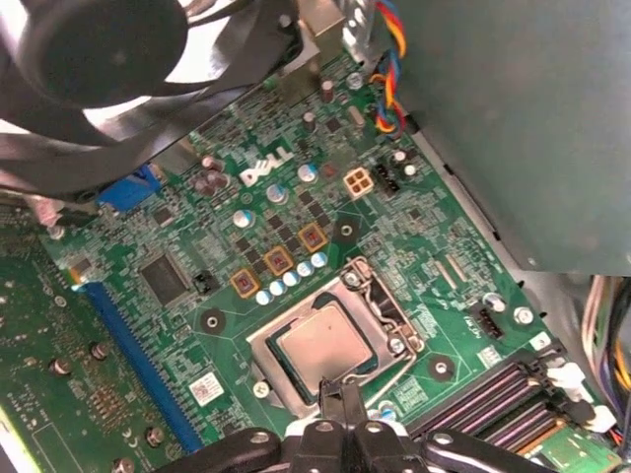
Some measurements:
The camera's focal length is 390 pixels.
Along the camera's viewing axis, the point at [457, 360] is 0.174 m out.
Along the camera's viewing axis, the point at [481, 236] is 0.176 m out.
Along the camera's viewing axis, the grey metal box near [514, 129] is 0.122 m out.
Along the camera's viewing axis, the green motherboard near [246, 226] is 0.174 m out.
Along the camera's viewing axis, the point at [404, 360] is 0.173 m out.
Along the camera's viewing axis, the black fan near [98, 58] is 0.083 m out.
